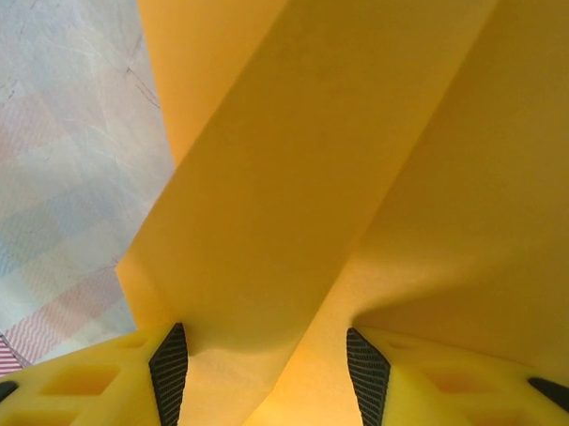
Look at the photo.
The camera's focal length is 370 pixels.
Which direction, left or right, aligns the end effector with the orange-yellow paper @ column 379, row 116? right
